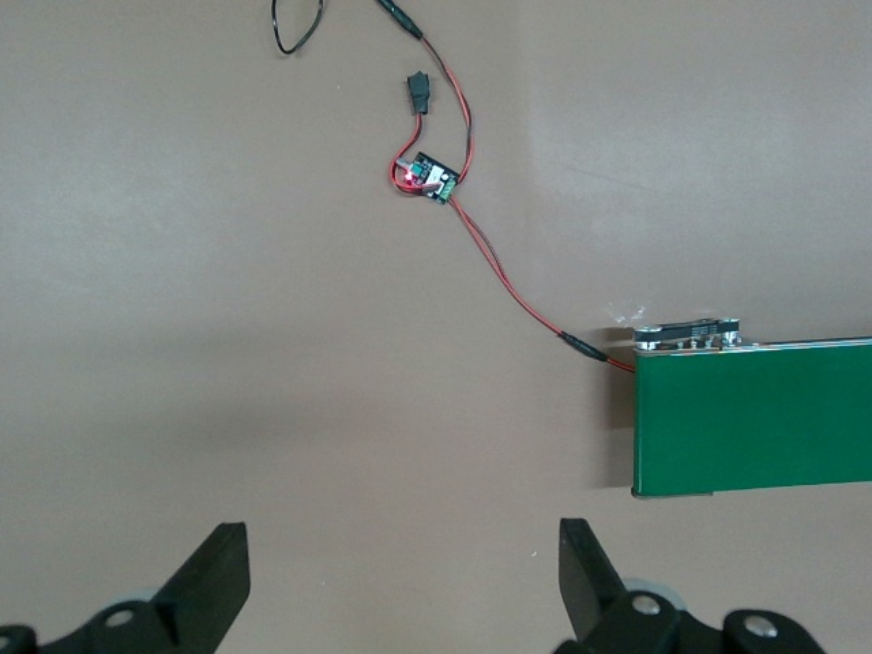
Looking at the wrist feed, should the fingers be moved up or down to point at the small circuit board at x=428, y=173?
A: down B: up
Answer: B
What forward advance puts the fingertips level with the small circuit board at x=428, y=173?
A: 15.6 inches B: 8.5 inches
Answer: A
